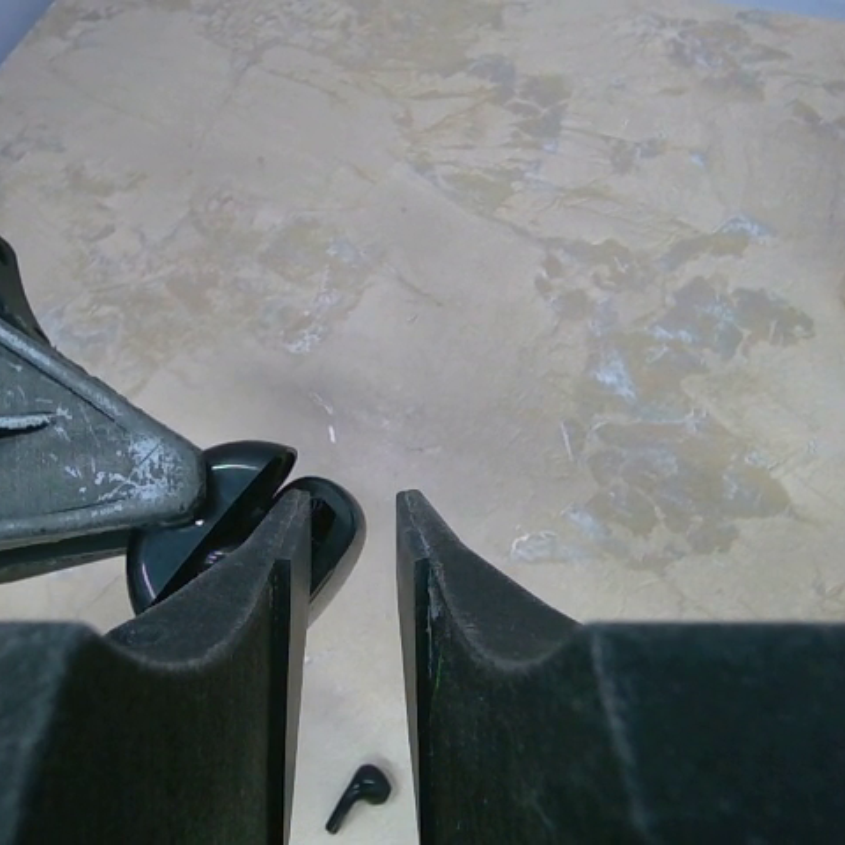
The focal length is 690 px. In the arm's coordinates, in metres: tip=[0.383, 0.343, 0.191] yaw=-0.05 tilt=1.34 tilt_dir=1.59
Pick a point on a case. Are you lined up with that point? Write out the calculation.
Case: at (338, 530)
Where the gripper would land, going straight down: (353, 505)
Gap right in the picture ≈ -0.004 m
Gap up in the picture ≈ -0.006 m
Picture right, in the arm's axes = (cos(yaw), sin(yaw)) = (cos(-0.05), sin(-0.05)) = (0.999, -0.050)
Picture up, in the arm's axes = (-sin(yaw), cos(yaw)) = (0.050, 0.999)
Move = gap right × picture right + gap up × picture up = -0.004 × (0.999, -0.050) + (-0.006) × (0.050, 0.999) = (-0.004, -0.006) m
New position = tip + move = (0.383, 0.343) + (-0.004, -0.006) = (0.379, 0.337) m
Distance to move = √((-0.004)² + (-0.006)²) = 0.007 m
Lined up (within 0.02 m)? 0.007 < 0.02, so yes
